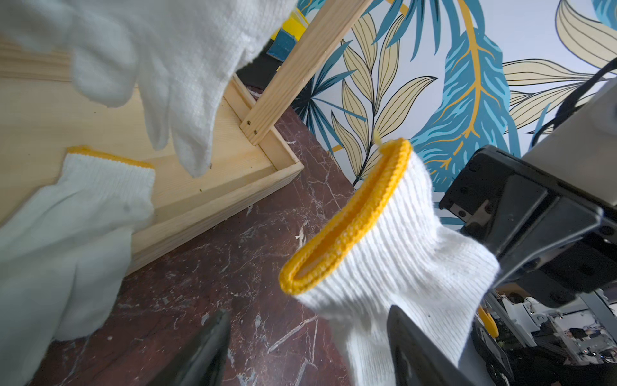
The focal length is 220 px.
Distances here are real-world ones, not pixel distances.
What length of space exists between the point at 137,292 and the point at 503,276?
11.16 inches

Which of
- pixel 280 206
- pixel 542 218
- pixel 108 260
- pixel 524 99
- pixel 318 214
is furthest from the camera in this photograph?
pixel 524 99

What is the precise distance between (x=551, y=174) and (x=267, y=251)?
30.9 centimetres

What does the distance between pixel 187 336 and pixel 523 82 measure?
0.780 m

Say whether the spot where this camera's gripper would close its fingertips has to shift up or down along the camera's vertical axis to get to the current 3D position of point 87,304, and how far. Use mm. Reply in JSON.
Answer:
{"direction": "down", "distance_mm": 23}

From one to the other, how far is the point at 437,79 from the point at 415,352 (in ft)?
2.182

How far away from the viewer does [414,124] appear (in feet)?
2.032

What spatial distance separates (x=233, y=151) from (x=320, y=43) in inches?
8.54

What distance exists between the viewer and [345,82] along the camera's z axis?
65.7 cm

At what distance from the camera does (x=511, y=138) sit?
0.544 metres

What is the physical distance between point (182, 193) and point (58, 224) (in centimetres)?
11.1

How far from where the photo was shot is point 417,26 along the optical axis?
1.791 feet

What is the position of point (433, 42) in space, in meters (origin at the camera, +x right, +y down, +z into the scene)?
(0.317, -0.354, 0.543)

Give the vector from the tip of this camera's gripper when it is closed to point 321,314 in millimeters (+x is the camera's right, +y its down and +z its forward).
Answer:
(6, 2, 3)

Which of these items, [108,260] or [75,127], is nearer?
[108,260]

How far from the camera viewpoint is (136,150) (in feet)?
0.877

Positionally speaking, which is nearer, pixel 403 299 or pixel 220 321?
pixel 220 321

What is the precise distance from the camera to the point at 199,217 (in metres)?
0.226

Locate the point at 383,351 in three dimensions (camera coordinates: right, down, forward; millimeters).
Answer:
(39, 76, 110)

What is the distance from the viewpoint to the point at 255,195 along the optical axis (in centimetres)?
31.9

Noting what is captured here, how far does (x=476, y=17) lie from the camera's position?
19.63 inches

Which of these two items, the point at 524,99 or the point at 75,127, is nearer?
the point at 75,127

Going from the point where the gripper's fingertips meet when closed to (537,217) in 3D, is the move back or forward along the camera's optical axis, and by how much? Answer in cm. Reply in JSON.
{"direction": "forward", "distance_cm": 3.6}

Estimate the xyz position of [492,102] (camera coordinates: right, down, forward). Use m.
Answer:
(0.458, -0.209, 0.535)

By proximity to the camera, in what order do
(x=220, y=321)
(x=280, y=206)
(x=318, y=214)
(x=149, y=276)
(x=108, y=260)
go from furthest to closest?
(x=318, y=214), (x=280, y=206), (x=149, y=276), (x=108, y=260), (x=220, y=321)

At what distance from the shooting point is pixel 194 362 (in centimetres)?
6.7

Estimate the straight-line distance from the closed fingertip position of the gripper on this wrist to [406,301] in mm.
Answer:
50
